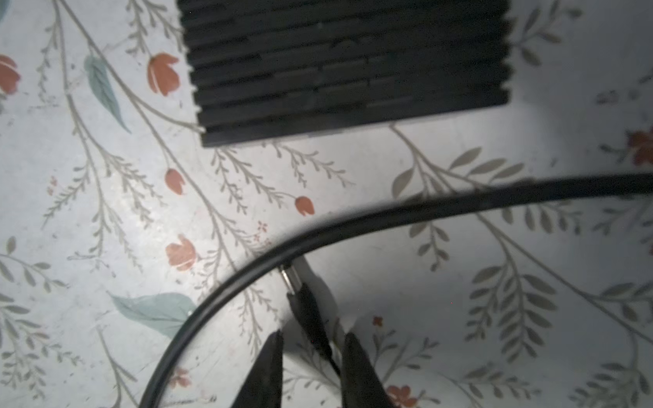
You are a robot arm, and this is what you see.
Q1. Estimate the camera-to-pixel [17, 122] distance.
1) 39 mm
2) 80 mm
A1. 2

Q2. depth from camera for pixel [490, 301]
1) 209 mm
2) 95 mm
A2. 2

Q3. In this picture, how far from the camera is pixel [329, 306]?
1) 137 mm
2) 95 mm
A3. 2

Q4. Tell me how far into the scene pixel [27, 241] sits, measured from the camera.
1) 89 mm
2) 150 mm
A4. 1

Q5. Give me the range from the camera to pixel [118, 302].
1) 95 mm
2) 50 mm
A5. 1

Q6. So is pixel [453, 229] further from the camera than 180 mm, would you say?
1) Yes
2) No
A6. 2

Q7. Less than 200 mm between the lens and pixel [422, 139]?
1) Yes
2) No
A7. 1

